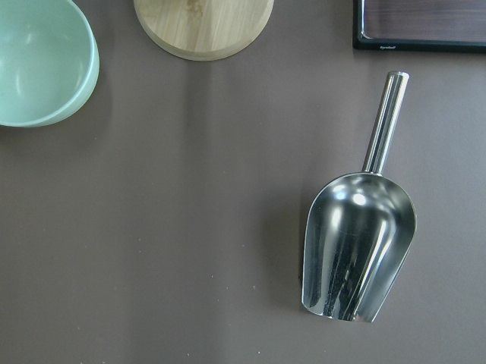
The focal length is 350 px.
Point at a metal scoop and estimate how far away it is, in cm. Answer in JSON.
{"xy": [360, 230], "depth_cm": 33.3}
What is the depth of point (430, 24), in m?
0.368
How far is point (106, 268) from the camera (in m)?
0.357
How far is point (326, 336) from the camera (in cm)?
34.8
